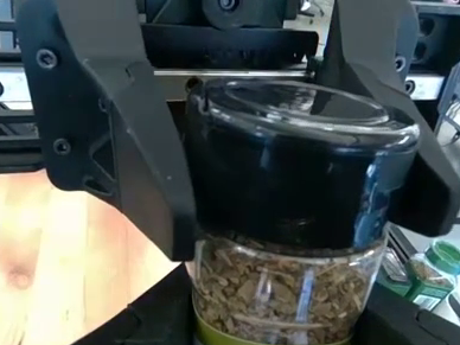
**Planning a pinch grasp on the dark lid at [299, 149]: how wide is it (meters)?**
I'd estimate 0.038 m.

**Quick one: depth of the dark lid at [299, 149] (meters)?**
0.057 m.

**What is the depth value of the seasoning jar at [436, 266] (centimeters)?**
Estimated at 42.2 cm.

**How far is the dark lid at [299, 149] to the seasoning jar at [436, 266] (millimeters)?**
roughly 431 mm

